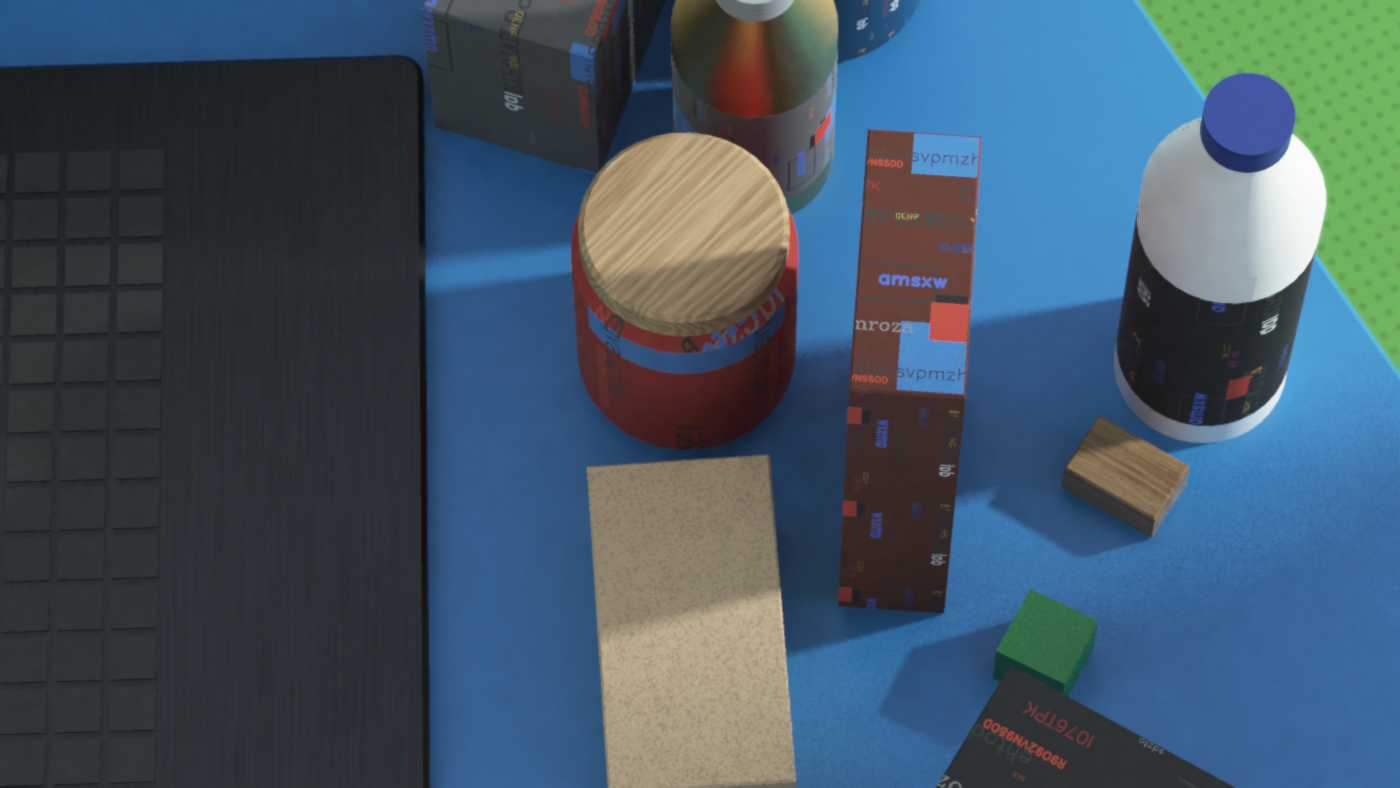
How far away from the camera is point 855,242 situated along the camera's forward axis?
1.875m

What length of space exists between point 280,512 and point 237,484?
0.062 ft

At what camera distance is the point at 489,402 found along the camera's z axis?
1.850 metres

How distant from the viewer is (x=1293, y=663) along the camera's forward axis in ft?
5.927

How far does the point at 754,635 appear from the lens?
5.725 feet

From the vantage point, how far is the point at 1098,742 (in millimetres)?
1631

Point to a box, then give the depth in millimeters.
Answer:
[908,368], 1649 millimeters

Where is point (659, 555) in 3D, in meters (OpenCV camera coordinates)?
(-0.014, 0.055, 1.757)

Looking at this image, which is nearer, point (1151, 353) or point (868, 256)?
point (868, 256)

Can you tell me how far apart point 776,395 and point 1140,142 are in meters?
0.173

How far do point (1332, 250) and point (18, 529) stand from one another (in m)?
1.142

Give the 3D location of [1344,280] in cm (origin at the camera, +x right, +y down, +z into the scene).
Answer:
(34.8, -6.1, 278.4)

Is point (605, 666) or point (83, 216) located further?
point (83, 216)

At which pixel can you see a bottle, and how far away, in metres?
[1219, 265], 1.713 metres

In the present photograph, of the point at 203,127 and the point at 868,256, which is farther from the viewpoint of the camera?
the point at 203,127

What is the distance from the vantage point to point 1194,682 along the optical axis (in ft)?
5.918

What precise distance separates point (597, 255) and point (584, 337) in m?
0.055

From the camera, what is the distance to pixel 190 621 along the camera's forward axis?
1803mm

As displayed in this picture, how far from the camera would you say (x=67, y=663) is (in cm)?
179.6
